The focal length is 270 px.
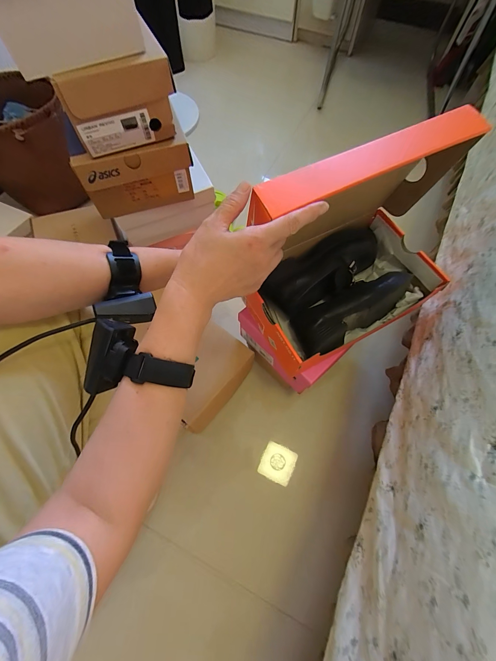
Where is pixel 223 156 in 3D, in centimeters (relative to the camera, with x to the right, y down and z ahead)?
(-14.3, -101.3, 158.5)

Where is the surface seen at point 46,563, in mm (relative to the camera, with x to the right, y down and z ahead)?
(-120, 139, 163)

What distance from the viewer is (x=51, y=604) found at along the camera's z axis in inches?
5.95

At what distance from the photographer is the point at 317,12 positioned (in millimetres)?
1246

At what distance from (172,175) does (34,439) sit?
0.450 meters

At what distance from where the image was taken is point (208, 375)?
57.7 centimetres

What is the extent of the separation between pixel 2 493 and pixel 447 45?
194.9 cm

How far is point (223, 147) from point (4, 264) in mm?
1629

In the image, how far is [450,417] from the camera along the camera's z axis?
320mm

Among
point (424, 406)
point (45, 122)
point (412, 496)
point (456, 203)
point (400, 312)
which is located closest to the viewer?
point (412, 496)

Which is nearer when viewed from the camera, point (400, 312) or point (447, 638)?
point (447, 638)

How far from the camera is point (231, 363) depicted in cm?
58.2

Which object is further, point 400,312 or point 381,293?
point 400,312

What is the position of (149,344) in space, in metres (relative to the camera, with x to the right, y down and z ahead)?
(-0.089, 0.013, 0.247)

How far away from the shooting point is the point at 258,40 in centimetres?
139.3

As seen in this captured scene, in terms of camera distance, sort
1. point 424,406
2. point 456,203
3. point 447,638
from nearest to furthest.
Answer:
point 447,638, point 424,406, point 456,203

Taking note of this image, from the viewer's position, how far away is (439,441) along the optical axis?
1.049 ft

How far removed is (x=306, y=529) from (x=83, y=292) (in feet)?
2.539

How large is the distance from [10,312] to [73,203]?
71.2 cm

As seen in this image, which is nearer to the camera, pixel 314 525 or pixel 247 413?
pixel 314 525

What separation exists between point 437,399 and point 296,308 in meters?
0.244

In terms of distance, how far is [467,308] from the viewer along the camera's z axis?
0.392 metres

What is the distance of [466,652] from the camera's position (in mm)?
202
